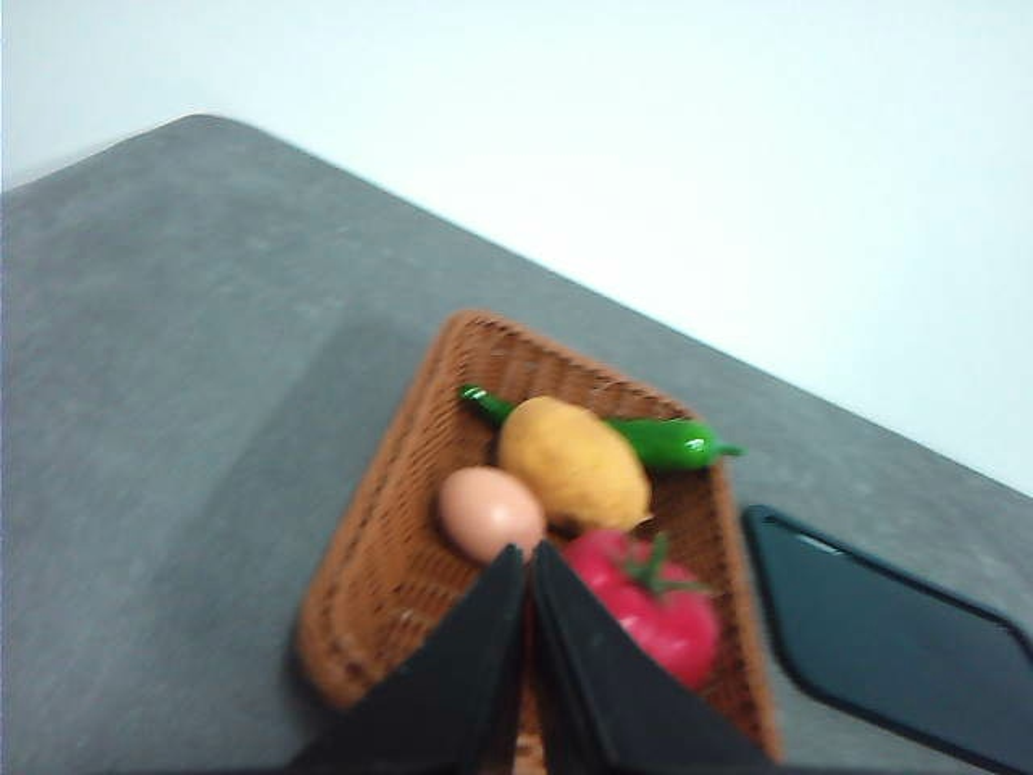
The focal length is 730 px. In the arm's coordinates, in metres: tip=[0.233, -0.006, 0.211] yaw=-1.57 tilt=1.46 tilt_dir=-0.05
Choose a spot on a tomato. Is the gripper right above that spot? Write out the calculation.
Tomato: pixel (654, 601)
Spot straight below the gripper: below the picture
Gap right in the picture ≈ 0.103 m
Gap up in the picture ≈ 0.135 m
Picture right, in the arm's axes = (cos(yaw), sin(yaw)) = (cos(-1.57), sin(-1.57)) = (0.001, -1.000)
Picture up, in the arm's axes = (-sin(yaw), cos(yaw)) = (1.000, 0.001)
Move = gap right * picture right + gap up * picture up = 0.103 * (0.001, -1.000) + 0.135 * (1.000, 0.001) = (0.135, -0.103) m
New position = tip + move = (0.233, -0.006) + (0.135, -0.103) = (0.368, -0.109) m
Length of the move = sqrt(0.135^2 + (-0.103)^2) = 0.170 m
Lined up (within 0.02 m)? 0.170 >= 0.02, so no
